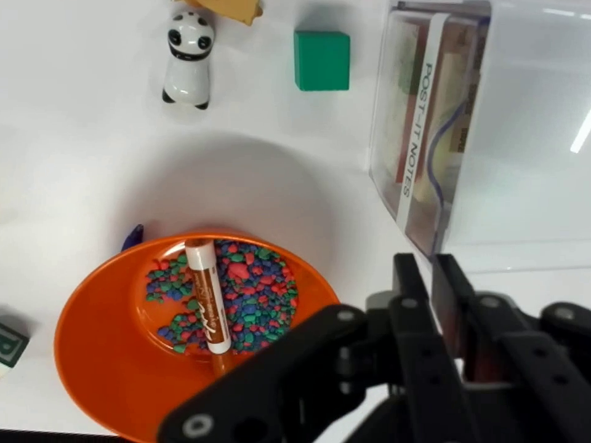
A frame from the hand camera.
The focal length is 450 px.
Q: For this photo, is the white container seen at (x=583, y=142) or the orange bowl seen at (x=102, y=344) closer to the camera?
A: The white container is nearer the lens.
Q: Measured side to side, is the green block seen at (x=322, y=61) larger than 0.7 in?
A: Yes.
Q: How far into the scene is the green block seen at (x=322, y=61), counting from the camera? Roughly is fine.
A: It's roughly 10 in from the lens.
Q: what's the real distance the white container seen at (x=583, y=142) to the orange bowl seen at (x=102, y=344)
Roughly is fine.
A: About 12 in, straight-line.
